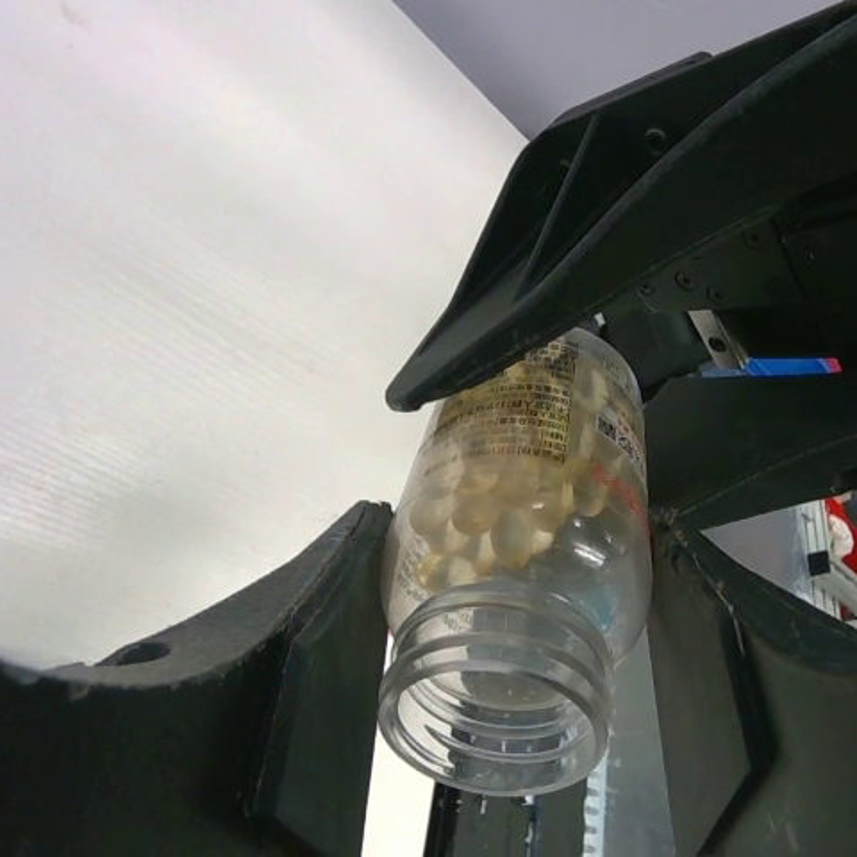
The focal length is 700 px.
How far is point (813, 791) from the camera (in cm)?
6.5
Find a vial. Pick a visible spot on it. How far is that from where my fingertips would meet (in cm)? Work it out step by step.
Where the fingertips would meet: pixel (516, 518), depth ≈ 14.9 cm
Vial: pixel (516, 554), depth ≈ 11.1 cm
Forward = object depth - fingertip depth = 11.1 - 14.9 = -3.8 cm
Right of the fingertips ≈ 0.1 cm
Down from the fingertips ≈ 0.1 cm
Total distance = √(forward² + right² + down²) = √((-3.8)² + 0.1² + 0.1²) = 3.8 cm
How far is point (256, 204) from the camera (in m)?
0.414
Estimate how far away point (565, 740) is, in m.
0.106
